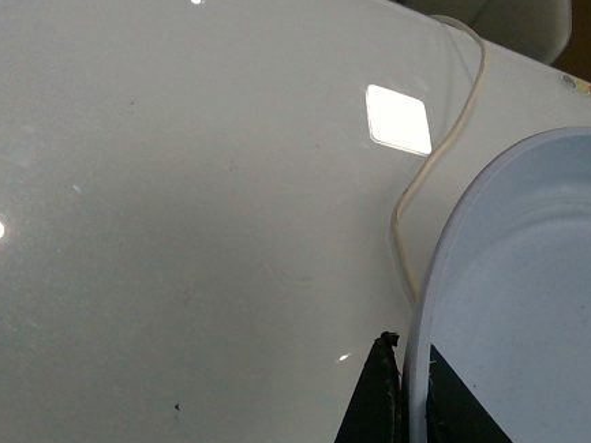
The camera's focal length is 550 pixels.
Camera distance of the glossy white table at 134,161? Reply in plain English.
In camera coordinates, the glossy white table at 134,161 has a depth of 16.1 inches.
delta depth pixel 401,97 vs pixel 294,113? Reply in plain English.
From the camera, pixel 401,97 is more distant than pixel 294,113 by 3.1 inches.
If you measured straight from pixel 145,423 to the glossy white table at 134,161 with a ruler, what would you get? Reply in plain English.
The segment joining pixel 145,423 and the glossy white table at 134,161 has a length of 7.3 inches.
the depth at pixel 0,228? Reply in plain English.
From the lens, pixel 0,228 is about 13.6 inches away.
Which is closer: pixel 145,423, pixel 378,102? Reply in plain English.
Of pixel 145,423 and pixel 378,102, the camera is closer to pixel 145,423.
